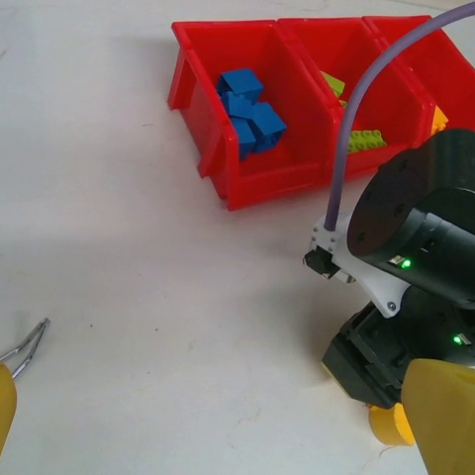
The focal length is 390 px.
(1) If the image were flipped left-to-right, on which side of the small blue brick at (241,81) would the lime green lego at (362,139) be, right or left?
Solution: left
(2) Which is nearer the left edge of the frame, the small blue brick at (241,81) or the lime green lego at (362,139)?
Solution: the small blue brick
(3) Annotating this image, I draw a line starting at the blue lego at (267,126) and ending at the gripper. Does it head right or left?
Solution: left
